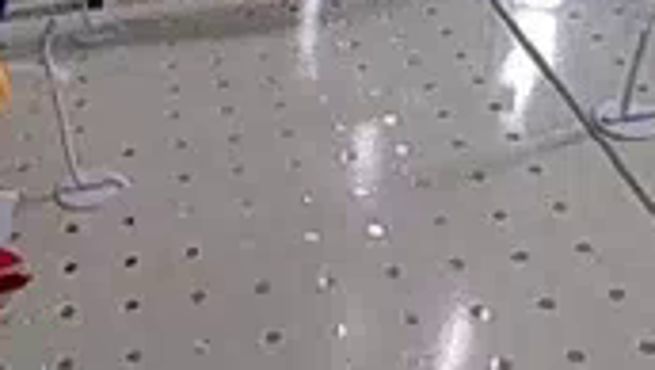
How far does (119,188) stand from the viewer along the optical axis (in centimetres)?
41.8

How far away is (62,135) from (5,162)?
3.5cm

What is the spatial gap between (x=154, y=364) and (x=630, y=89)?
0.277m

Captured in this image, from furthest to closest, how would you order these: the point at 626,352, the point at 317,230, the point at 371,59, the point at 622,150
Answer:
the point at 371,59, the point at 622,150, the point at 317,230, the point at 626,352

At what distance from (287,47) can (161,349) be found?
0.830 ft

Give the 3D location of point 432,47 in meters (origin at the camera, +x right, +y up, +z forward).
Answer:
(0.061, 0.083, 0.527)

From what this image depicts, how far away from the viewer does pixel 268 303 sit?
0.357 m

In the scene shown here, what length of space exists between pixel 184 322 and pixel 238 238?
0.185 ft

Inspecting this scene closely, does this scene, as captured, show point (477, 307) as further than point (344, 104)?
No

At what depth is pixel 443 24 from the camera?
1.803 ft

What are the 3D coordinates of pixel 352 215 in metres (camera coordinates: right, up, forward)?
(0.010, -0.015, 0.403)

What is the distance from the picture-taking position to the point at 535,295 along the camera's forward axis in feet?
1.195

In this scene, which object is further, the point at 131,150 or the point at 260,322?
the point at 131,150

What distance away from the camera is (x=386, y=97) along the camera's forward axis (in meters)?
0.484

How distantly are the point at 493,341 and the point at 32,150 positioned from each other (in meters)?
0.266

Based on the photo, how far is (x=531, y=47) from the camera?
1.727 ft

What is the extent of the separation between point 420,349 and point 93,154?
0.695 ft

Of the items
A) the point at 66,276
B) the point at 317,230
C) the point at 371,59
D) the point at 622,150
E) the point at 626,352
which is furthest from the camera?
the point at 371,59

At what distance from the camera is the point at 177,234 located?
39.2 cm

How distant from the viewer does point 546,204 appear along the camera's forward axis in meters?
0.411

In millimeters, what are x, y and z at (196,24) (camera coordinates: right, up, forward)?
(-90, 108, 557)

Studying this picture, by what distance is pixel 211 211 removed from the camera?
0.405 m

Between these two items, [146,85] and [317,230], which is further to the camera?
[146,85]
